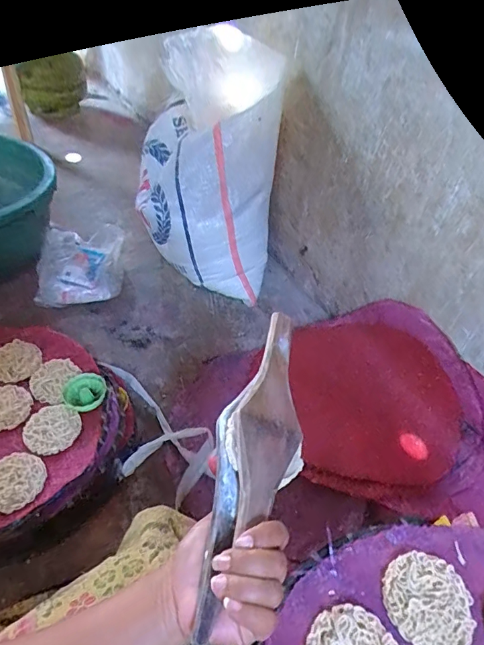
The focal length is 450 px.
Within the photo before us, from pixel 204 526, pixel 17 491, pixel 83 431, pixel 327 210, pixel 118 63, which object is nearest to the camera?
pixel 204 526

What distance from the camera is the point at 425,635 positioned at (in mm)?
363

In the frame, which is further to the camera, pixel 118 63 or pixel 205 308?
pixel 118 63

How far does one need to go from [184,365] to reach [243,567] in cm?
54.5

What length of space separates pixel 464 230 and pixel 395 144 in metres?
0.170

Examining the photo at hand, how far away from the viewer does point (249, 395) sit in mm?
400

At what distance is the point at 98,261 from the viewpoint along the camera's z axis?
978 millimetres

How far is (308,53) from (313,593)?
81.0cm

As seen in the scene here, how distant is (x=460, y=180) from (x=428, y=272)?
0.484 feet

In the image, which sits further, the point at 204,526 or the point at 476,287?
the point at 476,287

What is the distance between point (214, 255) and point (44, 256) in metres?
0.375

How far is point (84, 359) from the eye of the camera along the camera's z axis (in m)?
0.724

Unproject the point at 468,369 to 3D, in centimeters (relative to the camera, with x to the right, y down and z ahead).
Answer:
(34.6, 7.1, 68.5)

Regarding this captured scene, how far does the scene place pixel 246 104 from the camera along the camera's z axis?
33.19 inches

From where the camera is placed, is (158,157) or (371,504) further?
(158,157)

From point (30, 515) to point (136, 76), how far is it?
4.308 ft

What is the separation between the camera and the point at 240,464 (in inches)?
14.27

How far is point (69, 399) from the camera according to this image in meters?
0.664

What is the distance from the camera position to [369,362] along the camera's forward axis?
2.650 feet

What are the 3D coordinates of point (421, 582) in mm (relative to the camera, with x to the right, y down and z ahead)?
(156, 225, 388)

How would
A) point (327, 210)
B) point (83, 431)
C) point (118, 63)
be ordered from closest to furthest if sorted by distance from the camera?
point (83, 431) < point (327, 210) < point (118, 63)

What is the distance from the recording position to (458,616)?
0.378m

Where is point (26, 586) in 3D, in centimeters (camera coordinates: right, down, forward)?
(-26.7, 32.6, 55.5)
